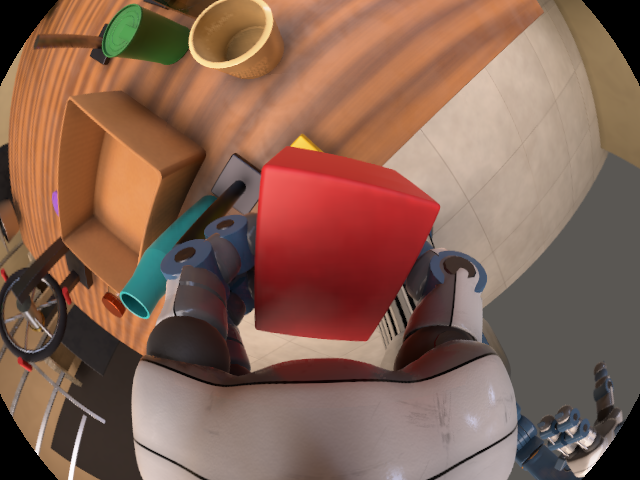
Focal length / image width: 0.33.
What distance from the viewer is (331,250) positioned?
0.236 ft

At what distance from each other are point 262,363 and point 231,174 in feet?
7.97

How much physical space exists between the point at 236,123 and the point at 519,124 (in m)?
1.55

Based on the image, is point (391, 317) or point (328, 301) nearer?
point (328, 301)

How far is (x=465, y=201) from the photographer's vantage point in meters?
1.07

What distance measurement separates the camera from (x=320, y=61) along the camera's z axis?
178 mm

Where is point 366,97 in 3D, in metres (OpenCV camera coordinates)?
(0.053, -0.161, 0.201)

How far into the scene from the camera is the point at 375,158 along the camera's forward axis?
0.24m

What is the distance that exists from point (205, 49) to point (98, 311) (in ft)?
2.98

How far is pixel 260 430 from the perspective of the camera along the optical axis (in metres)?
0.02

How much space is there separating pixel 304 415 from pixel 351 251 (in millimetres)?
55

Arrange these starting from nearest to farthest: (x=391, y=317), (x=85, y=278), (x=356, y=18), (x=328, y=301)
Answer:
(x=328, y=301)
(x=356, y=18)
(x=85, y=278)
(x=391, y=317)

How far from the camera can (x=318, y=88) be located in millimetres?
196

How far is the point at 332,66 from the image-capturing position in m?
0.18

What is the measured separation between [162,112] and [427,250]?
324 millimetres

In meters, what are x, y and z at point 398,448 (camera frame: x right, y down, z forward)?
(0.011, 0.029, 0.018)

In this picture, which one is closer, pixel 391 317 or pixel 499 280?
pixel 391 317

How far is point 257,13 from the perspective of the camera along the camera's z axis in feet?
0.37

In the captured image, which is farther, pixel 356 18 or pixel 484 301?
pixel 484 301

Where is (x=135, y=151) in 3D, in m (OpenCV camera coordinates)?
(-0.167, -0.080, 0.131)

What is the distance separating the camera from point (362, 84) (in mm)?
193

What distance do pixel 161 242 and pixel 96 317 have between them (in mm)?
891

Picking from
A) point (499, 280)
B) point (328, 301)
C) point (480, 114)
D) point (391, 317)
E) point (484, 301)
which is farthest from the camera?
point (484, 301)
